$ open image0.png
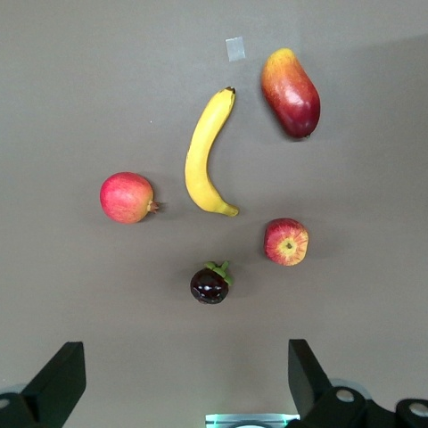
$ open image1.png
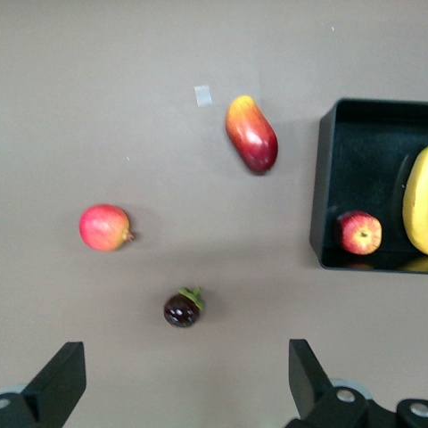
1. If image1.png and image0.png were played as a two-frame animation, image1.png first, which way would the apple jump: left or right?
left
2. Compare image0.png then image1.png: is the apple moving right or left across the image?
right
